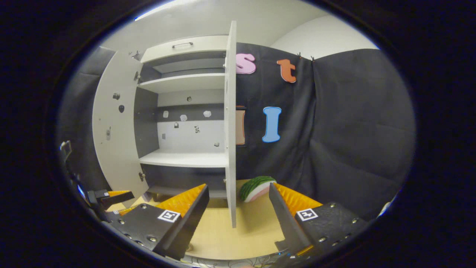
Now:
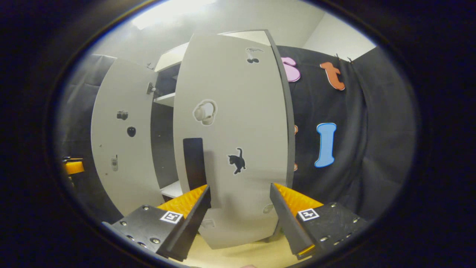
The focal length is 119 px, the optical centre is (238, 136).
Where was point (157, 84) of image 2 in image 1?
[141, 72]
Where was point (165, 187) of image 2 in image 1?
[143, 157]
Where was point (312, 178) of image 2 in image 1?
[261, 151]
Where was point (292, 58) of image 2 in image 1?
[253, 55]
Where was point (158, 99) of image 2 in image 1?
[140, 84]
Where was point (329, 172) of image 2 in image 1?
[276, 148]
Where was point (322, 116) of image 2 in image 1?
[270, 101]
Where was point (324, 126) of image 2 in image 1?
[269, 109]
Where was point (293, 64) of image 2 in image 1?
[252, 60]
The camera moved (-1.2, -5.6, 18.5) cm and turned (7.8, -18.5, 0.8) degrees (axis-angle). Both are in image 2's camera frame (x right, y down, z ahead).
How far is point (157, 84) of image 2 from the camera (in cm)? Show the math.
Same point in image 1: (141, 72)
Lens distortion: too large to triangulate
Depth by eye ~ 38.6 cm
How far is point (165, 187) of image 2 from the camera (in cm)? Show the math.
Same point in image 1: (143, 157)
Lens distortion: too large to triangulate
Depth by eye ~ 43.2 cm
